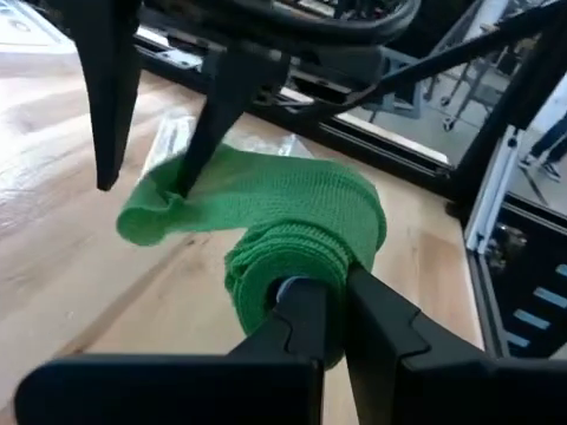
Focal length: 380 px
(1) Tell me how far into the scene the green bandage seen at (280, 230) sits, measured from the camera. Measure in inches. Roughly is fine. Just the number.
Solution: 4
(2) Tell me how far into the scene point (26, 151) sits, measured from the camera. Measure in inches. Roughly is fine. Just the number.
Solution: 12
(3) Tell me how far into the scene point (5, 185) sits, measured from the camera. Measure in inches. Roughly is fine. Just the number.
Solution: 10
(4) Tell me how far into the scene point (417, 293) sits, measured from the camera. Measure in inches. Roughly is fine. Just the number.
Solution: 12
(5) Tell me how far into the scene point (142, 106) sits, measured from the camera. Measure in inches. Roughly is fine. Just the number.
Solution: 17
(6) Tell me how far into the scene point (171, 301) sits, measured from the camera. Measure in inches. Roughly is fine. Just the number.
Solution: 9
